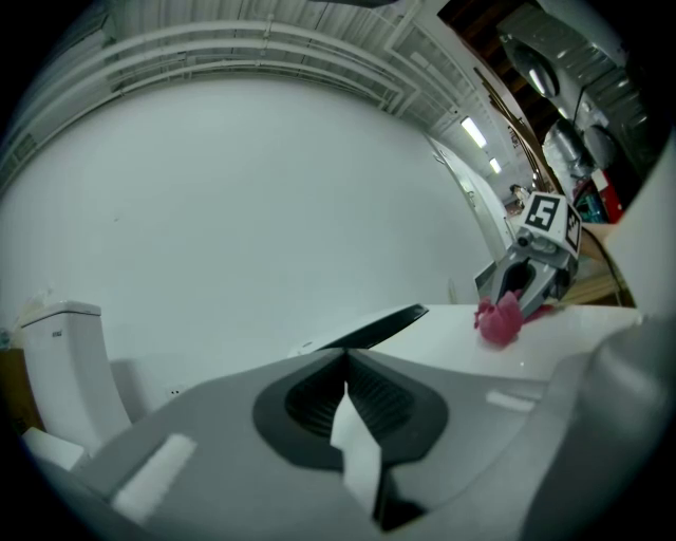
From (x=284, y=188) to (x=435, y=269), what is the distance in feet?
2.765

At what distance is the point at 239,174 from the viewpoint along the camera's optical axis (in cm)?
50.2

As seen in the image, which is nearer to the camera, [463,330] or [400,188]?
[463,330]

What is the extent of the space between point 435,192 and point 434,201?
0.509 ft

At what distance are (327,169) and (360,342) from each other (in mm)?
758

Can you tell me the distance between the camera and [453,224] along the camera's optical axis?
1105 millimetres

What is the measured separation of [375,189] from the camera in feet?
2.606

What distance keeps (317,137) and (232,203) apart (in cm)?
65.1

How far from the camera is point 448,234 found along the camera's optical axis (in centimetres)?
100.5

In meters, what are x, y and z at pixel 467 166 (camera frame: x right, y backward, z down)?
(2.681, -2.504, -2.197)

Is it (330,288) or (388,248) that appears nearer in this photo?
(330,288)

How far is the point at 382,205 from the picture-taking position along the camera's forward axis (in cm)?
77.5

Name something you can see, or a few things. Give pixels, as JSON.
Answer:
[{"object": "wad", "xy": [499, 321]}]

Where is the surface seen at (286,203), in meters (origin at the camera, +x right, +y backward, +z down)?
(-0.201, -0.550, -0.247)

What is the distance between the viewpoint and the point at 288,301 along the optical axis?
45.6 centimetres

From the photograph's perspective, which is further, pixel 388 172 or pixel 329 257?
pixel 388 172

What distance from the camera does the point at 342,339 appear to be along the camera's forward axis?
272 millimetres

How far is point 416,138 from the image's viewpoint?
5.041ft
